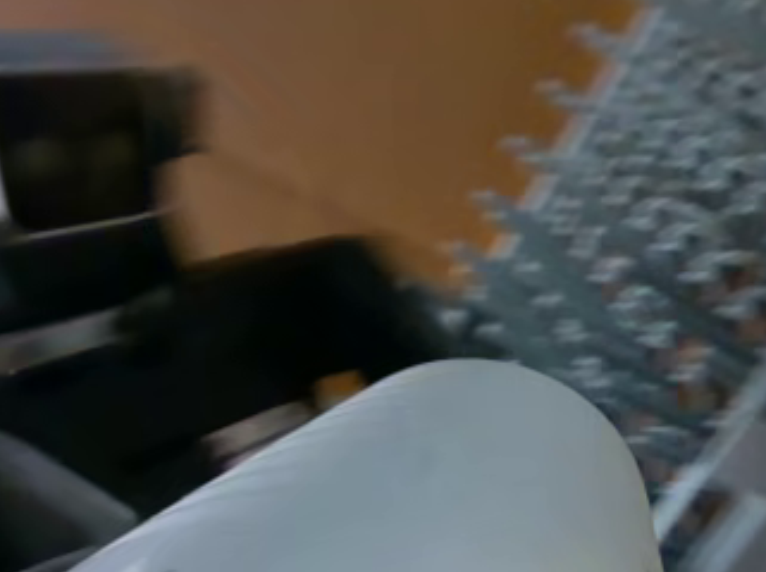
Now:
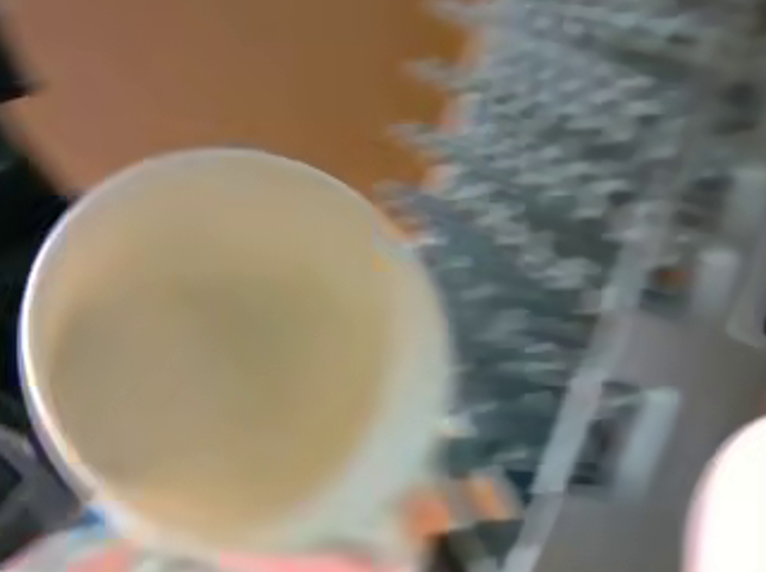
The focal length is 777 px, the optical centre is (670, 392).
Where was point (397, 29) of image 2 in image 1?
[531, 44]
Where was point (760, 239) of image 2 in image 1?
out of view
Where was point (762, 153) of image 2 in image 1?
out of view
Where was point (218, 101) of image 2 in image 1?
[341, 77]
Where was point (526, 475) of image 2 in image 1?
hidden
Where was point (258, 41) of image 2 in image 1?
[395, 29]
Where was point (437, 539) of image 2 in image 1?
hidden
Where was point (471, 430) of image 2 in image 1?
hidden
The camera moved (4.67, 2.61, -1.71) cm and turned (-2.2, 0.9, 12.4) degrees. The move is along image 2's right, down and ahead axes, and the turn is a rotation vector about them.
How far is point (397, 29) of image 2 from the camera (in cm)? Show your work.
Match in image 1: (531, 44)
Lens distortion: small
Corrected for the turn = (531, 44) rotated by (2.2, -0.9, -12.4) degrees = (440, 47)
Parallax in x = 440 - 397 = 43 px
Pixels from centre = 440 - 670 = -230 px
Depth = (focal length * move right - pixels from centre * move ahead) / parallax = (777 * 4.67 - (-230) * (-1.71)) / 43 = (3628.59 - 393.3) / 43 = 3235.29 / 43 = 75.2 cm
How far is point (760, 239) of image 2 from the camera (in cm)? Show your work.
Match in image 1: out of view, so can't triangulate
Depth by eye: about 34.7 cm
